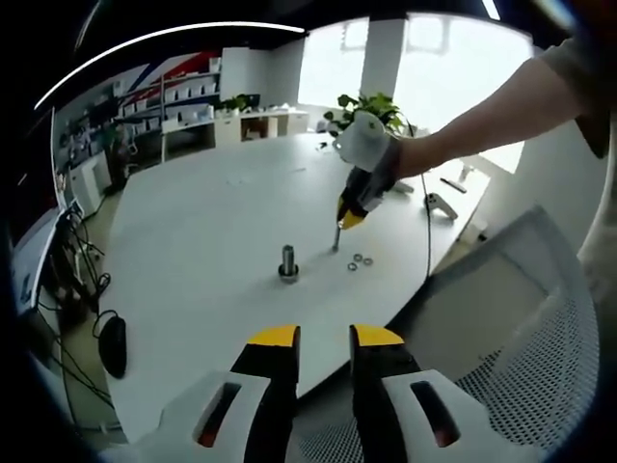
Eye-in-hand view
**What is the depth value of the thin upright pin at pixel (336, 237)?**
Around 41.9 cm.

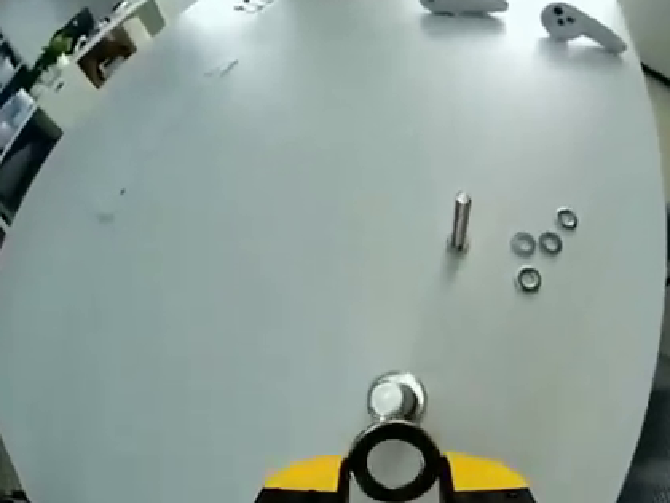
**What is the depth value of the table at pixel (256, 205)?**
Around 30.0 cm.

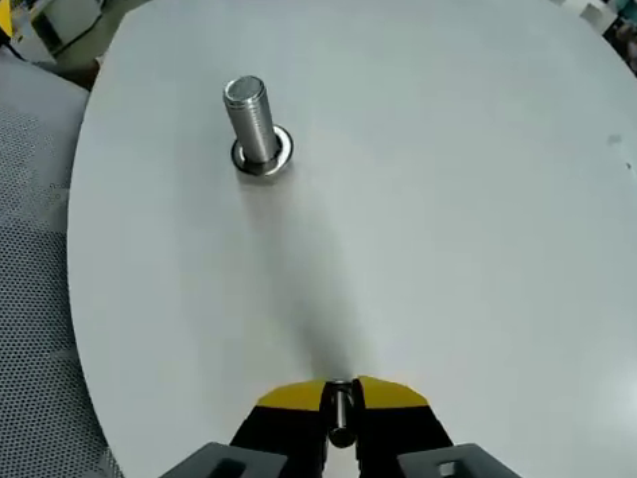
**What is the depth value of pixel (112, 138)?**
Around 18.8 cm.

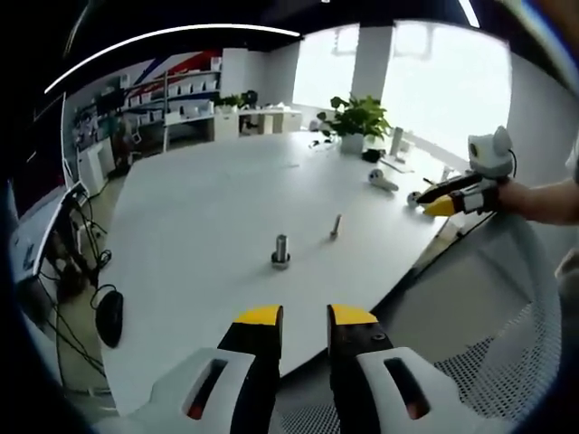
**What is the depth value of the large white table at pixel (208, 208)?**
Around 48.0 cm.

